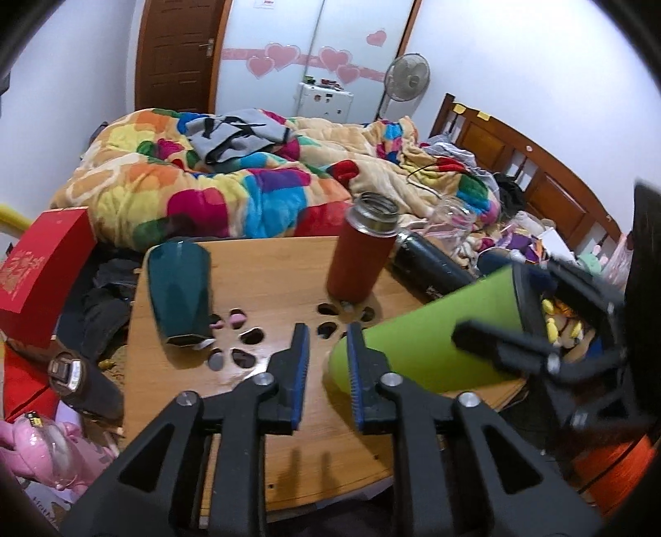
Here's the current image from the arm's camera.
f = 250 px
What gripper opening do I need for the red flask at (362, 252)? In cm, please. 5.9 cm
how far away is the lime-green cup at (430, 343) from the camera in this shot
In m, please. 0.123 m
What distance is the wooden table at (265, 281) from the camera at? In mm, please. 306 mm
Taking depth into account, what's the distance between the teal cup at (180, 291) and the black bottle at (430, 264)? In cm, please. 29.8 cm
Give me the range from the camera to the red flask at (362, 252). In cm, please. 25.3 cm
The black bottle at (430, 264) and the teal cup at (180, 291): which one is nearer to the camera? the teal cup
